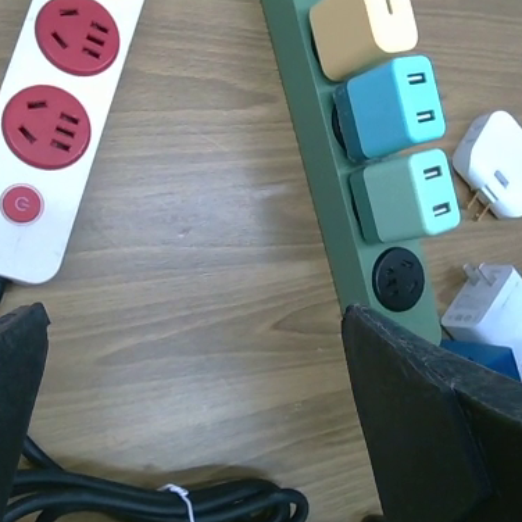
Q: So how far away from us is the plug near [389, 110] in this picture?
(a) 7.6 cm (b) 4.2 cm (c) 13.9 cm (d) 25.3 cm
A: d
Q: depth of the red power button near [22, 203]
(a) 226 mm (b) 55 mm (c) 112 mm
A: a
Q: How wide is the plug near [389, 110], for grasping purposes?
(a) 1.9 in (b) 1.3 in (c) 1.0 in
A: a
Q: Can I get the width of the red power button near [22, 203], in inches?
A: 0.6 in.
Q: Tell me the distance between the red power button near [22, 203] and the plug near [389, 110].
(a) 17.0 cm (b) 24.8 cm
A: a
